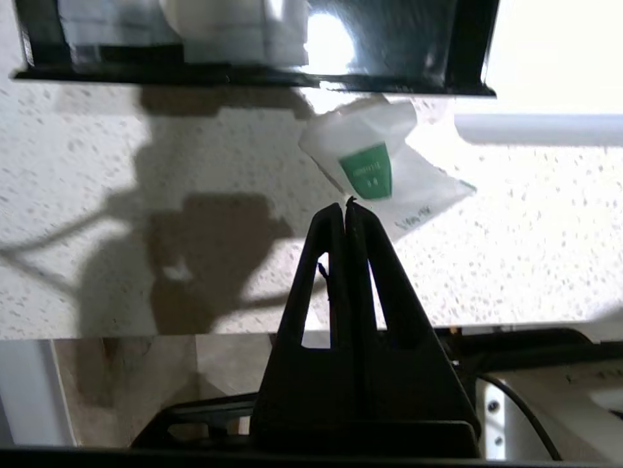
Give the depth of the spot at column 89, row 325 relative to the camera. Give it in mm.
In camera coordinates, the spot at column 89, row 325 has a depth of 278 mm.

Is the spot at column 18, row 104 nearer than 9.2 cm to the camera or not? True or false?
False.

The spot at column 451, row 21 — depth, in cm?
The z-distance from the camera to the spot at column 451, row 21 is 21 cm.

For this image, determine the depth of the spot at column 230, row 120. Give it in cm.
The estimated depth of the spot at column 230, row 120 from the camera is 24 cm.

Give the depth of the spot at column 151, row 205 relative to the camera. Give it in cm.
Looking through the camera, the spot at column 151, row 205 is about 25 cm away.

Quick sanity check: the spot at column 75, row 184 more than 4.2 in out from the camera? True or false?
True.

